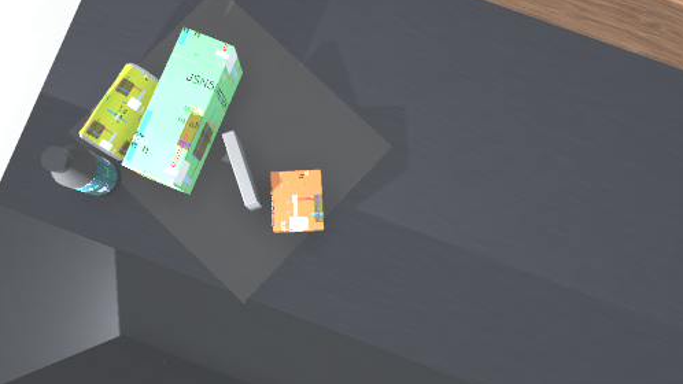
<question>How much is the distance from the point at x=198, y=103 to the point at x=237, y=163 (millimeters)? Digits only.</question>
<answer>91</answer>
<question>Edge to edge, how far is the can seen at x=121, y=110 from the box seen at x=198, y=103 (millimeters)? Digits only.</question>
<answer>7</answer>
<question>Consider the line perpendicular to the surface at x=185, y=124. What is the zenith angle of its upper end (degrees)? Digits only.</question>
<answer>0</answer>
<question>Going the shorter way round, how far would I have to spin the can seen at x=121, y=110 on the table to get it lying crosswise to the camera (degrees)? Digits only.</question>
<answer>58</answer>
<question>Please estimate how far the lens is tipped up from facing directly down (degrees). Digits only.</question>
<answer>9</answer>
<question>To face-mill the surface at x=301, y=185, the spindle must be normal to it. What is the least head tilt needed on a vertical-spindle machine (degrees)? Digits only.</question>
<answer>0</answer>
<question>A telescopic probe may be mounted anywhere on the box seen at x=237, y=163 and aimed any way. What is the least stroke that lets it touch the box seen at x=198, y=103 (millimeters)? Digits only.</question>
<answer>26</answer>
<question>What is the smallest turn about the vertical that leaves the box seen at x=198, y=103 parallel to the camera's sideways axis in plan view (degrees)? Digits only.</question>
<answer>68</answer>
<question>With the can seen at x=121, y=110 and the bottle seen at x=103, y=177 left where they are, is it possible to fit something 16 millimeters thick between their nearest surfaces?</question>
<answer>no</answer>
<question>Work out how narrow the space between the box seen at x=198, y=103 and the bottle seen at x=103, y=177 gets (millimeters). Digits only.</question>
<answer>34</answer>
